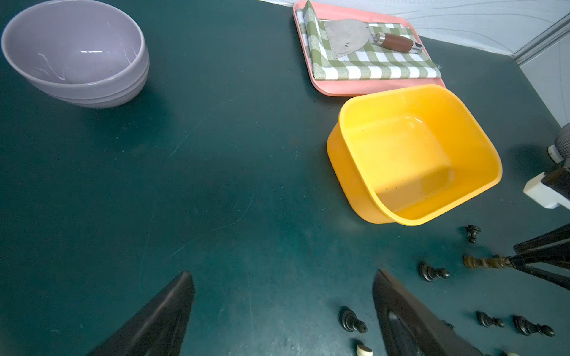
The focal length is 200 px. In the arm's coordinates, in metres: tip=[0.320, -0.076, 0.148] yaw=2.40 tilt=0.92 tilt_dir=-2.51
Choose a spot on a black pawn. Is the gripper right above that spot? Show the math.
Black pawn: pixel (485, 320)
Spot straight below the gripper: (251, 278)
Offset right in the image ≈ 0.303 m
Offset up in the image ≈ -0.051 m
Image right, in the arm's axes = (cos(yaw), sin(yaw)) = (cos(2.40), sin(2.40)) = (-0.737, 0.675)
Image up, in the arm's axes = (-sin(yaw), cos(yaw)) = (-0.675, -0.737)
Move = offset right × image right + offset up × image up = 0.303 × (-0.737, 0.675) + (-0.051) × (-0.675, -0.737) = (-0.189, 0.242) m
New position = tip + move = (0.320, -0.076) + (-0.189, 0.242) = (0.131, 0.166) m
Distance to move = √((-0.189)² + 0.242²) = 0.307 m
Lined up (within 0.02 m)? 0.307 ≥ 0.02, so no
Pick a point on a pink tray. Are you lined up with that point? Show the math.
Pink tray: pixel (333, 88)
Spot straight below the gripper: (251, 278)
Offset right in the image ≈ 0.122 m
Offset up in the image ≈ 0.271 m
Image right, in the arm's axes = (cos(yaw), sin(yaw)) = (cos(2.40), sin(2.40)) = (-0.737, 0.675)
Image up, in the arm's axes = (-sin(yaw), cos(yaw)) = (-0.675, -0.737)
Move = offset right × image right + offset up × image up = 0.122 × (-0.737, 0.675) + 0.271 × (-0.675, -0.737) = (-0.273, -0.117) m
New position = tip + move = (0.320, -0.076) + (-0.273, -0.117) = (0.047, -0.193) m
Distance to move = √((-0.273)² + (-0.117)²) = 0.297 m
Lined up (within 0.02 m)? 0.297 ≥ 0.02, so no
